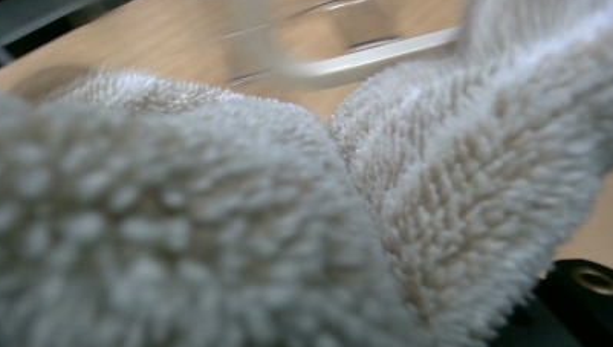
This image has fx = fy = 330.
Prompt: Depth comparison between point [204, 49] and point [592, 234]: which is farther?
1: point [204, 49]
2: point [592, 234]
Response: 1: point [204, 49]

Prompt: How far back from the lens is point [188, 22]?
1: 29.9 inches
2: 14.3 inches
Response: 2: 14.3 inches

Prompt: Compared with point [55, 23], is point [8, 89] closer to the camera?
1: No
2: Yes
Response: 2: Yes

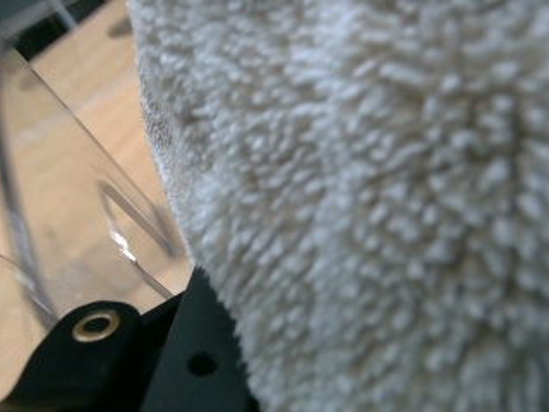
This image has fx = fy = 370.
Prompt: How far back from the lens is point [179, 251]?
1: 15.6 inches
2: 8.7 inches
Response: 2: 8.7 inches

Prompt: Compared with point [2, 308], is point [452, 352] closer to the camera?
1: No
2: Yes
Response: 2: Yes

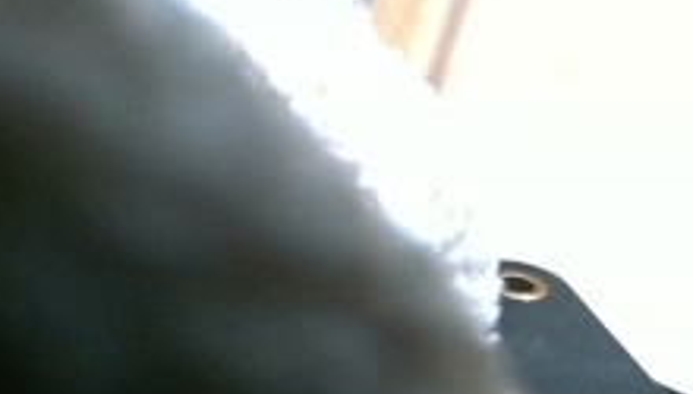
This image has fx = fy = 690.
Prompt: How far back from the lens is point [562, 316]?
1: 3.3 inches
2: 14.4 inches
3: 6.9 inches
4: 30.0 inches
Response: 1: 3.3 inches

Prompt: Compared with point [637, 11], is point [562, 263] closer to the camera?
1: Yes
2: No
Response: 1: Yes

